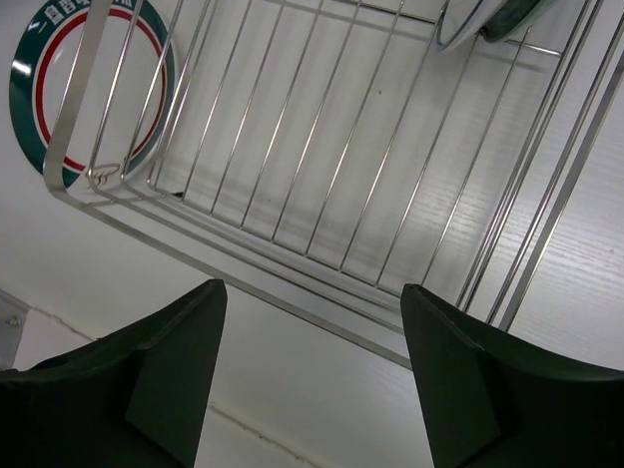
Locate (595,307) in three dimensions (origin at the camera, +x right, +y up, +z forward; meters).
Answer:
(0.198, -0.052, 0.269)

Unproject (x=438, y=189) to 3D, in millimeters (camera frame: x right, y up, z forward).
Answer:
(97, 34, 299)

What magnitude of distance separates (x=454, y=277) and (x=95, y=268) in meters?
0.338

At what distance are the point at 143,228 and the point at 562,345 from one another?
36.5cm

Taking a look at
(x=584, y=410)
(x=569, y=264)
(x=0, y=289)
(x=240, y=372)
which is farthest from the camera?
(x=0, y=289)

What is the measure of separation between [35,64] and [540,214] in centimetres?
48.7

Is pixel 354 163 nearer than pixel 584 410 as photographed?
No

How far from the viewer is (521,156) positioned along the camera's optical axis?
0.281 metres

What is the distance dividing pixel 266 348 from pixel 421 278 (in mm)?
145

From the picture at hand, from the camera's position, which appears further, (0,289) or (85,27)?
(0,289)

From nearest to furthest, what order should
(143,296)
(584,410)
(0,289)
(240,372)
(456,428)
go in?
(584,410)
(456,428)
(240,372)
(143,296)
(0,289)

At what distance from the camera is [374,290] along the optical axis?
0.313 m

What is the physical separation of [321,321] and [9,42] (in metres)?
0.443

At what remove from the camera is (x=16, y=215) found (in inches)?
16.56

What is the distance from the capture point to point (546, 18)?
277 millimetres

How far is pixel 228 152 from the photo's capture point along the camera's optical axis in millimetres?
350

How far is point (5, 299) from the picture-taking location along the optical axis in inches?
16.55

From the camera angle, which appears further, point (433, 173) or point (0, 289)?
point (0, 289)

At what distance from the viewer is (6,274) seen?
425 millimetres

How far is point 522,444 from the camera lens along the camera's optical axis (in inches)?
2.51

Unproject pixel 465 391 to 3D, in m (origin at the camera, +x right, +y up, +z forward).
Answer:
(0.034, -0.035, 0.086)

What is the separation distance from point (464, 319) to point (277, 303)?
0.807 feet

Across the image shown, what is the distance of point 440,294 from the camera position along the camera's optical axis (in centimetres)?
29.9
